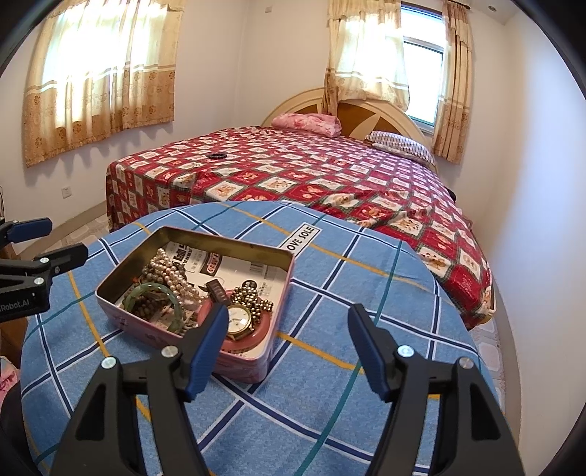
Query: Measured from the camera, is the gold watch at pixel (240, 320) farther than the surface at (270, 110)?
Result: no
Query: Can you tell me which is farther away, the blue checked cloth at pixel (366, 293) or the pink tin at pixel (253, 361)?
Result: the blue checked cloth
Query: I want to know how far the surface at (427, 188) is from the camera. Answer in inches.
Result: 34.1 inches
Query: From this vantage point, how far off is the surface at (184, 360) in inches?
Result: 2.6 inches
